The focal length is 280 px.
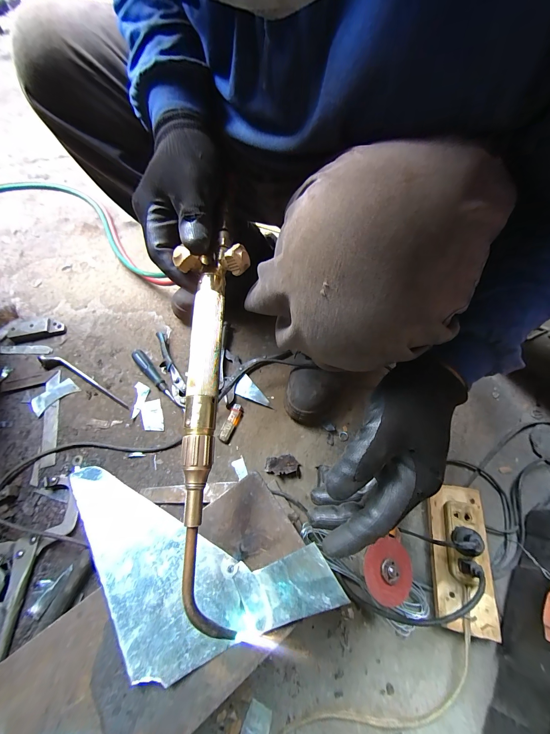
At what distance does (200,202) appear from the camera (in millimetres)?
254

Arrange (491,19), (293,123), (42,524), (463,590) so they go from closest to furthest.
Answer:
(491,19) → (293,123) → (463,590) → (42,524)

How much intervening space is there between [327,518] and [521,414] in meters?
0.582

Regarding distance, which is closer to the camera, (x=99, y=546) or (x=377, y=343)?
(x=377, y=343)

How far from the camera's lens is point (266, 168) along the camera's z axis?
31.3 centimetres

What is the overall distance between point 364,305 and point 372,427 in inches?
3.80

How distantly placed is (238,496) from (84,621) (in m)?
0.153

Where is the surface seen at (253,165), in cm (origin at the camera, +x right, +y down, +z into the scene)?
(-2.5, -23.4, 32.0)

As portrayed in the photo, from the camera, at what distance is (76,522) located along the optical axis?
46.6 cm

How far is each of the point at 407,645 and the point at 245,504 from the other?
0.391 m

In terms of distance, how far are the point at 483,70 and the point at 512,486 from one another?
0.620m

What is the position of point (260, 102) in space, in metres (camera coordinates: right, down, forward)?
(-0.013, -0.228, 0.238)

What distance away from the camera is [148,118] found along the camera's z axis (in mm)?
293

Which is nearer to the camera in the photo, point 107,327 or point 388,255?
point 388,255

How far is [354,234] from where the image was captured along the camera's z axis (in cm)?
15.1

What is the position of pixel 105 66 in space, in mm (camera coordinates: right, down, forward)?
(-197, -349, 319)

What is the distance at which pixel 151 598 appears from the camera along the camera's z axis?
231 mm

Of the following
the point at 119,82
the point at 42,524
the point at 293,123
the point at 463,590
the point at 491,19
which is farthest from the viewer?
the point at 42,524

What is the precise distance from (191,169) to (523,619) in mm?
708

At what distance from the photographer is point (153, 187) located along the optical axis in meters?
0.258

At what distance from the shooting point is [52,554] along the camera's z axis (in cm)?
45.3

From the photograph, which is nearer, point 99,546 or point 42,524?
point 99,546

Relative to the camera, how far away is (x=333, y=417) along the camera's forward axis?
1.885 feet
